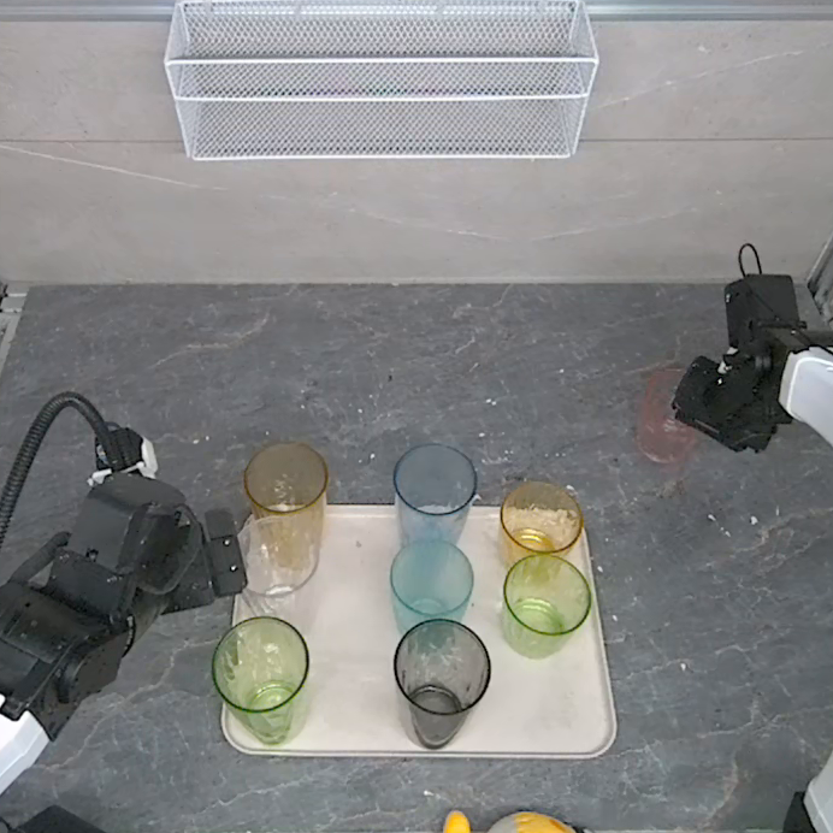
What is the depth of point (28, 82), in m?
1.028
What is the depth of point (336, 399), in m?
1.112
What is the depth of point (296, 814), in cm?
80.3
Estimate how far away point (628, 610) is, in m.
0.936
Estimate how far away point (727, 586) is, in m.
0.951
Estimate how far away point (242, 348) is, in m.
1.169
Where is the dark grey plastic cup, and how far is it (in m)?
(443, 669), 0.719 m
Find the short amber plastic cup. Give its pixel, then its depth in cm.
(538, 520), 97.1 cm
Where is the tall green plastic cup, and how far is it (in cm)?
(260, 679), 85.1 cm
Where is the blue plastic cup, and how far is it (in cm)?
(436, 482), 90.5 cm
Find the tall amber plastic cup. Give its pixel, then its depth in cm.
(285, 512), 85.2 cm
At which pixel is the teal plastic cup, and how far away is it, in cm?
(429, 578), 91.7 cm
